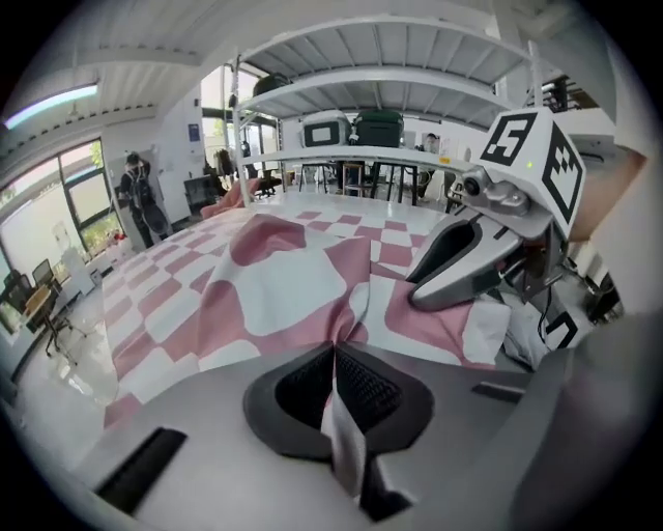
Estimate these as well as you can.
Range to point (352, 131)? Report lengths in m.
0.72 metres or so.
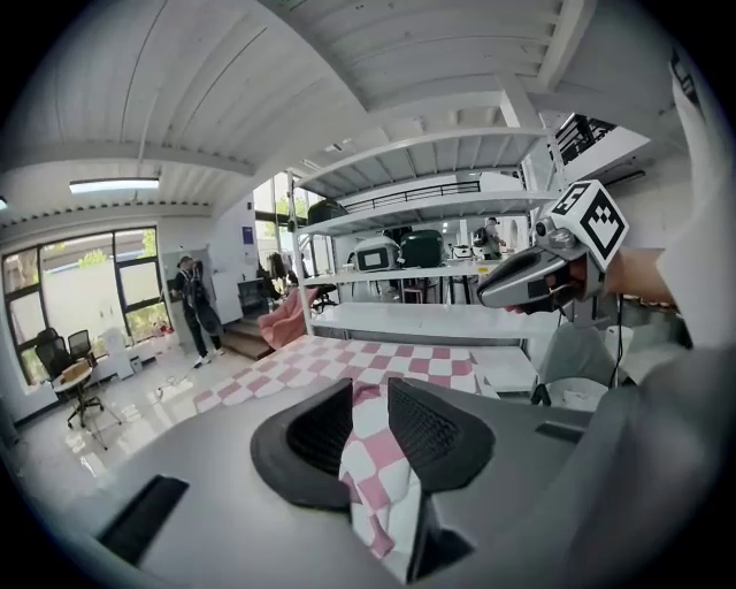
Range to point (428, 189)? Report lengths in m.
5.41 metres or so.
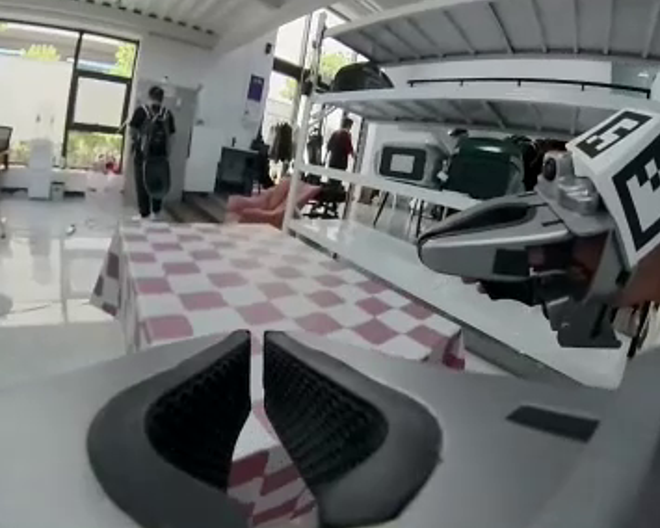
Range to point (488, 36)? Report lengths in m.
1.05 metres or so.
